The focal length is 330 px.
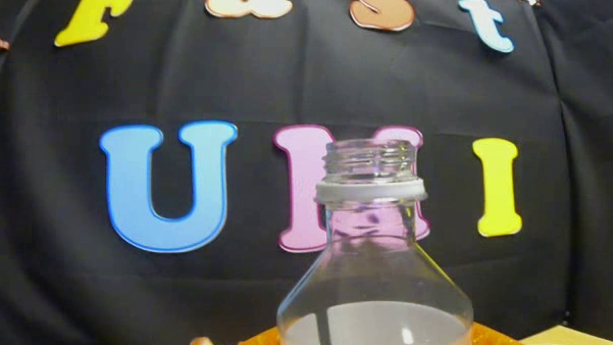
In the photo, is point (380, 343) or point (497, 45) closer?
point (380, 343)

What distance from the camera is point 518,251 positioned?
2.468ft

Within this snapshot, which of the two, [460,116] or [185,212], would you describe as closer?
[185,212]

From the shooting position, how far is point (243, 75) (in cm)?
70.5

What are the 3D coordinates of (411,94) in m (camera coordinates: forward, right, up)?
(0.771, 0.251, 0.223)

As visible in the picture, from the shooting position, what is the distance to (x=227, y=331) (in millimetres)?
596

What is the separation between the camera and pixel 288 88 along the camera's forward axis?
0.717 metres

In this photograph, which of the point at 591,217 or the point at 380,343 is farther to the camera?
the point at 591,217

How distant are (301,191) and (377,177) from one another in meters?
0.587

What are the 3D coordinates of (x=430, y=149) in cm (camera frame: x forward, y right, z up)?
(75.0, 29.2, 6.4)

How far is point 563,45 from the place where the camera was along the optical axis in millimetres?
882

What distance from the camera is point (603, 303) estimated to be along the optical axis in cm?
67.3

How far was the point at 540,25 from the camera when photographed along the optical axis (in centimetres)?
97.4

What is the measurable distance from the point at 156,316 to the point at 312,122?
57.3cm

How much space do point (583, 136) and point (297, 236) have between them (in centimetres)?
98.1

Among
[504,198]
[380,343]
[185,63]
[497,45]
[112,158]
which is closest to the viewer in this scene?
[380,343]

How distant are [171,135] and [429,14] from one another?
31.36 inches

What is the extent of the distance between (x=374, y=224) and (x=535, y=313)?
3.339 feet

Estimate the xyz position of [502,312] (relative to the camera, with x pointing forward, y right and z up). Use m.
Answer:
(0.709, 0.506, -0.440)

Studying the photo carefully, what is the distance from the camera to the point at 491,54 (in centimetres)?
85.8

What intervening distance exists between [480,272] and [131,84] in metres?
0.979

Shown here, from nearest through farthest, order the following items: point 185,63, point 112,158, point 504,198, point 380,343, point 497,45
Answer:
point 380,343, point 112,158, point 185,63, point 504,198, point 497,45

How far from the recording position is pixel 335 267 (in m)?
0.093
